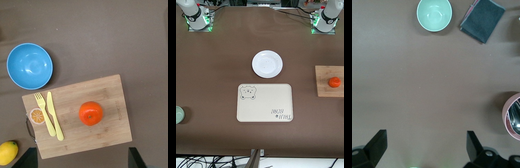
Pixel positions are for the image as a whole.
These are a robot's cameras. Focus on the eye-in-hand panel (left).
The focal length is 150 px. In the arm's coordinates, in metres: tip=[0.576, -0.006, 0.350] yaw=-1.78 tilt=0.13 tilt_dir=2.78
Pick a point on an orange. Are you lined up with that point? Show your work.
Orange: at (91, 113)
Going straight down, the gripper lands at: (91, 89)
Offset right in the picture ≈ -0.001 m
Offset up in the picture ≈ -0.061 m
Picture right, in the arm's axes = (cos(yaw), sin(yaw)) = (cos(-1.78), sin(-1.78)) = (-0.208, -0.978)
Picture up, in the arm's axes = (-sin(yaw), cos(yaw)) = (0.978, -0.208)
Move = offset right · picture right + offset up · picture up = -0.001 · (-0.208, -0.978) + (-0.061) · (0.978, -0.208) = (-0.059, 0.014) m
New position = tip + move = (0.576, -0.006) + (-0.059, 0.014) = (0.517, 0.008) m
Length of the move = √((-0.059)² + 0.014²) = 0.061 m
Lined up (within 0.02 m)? 0.061 ≥ 0.02, so no
